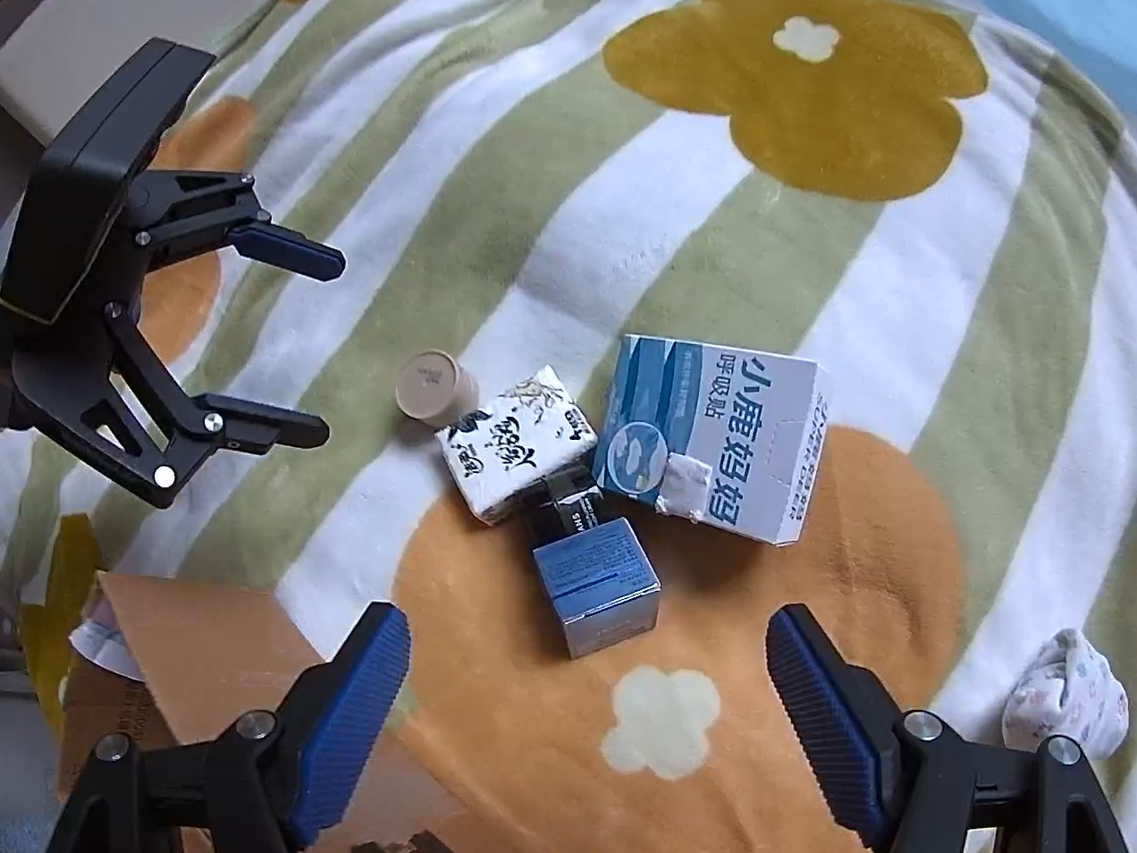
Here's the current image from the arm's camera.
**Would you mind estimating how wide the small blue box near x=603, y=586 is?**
36 millimetres

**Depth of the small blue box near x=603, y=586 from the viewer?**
182 millimetres

